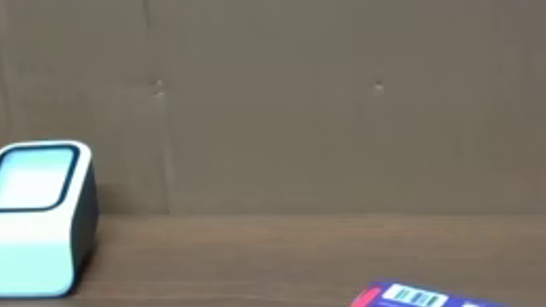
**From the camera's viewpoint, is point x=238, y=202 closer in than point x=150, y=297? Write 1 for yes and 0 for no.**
0

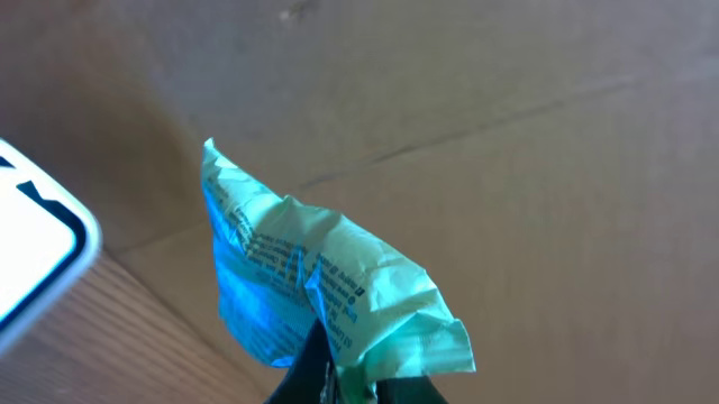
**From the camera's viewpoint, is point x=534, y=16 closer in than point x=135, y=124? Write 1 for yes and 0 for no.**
1

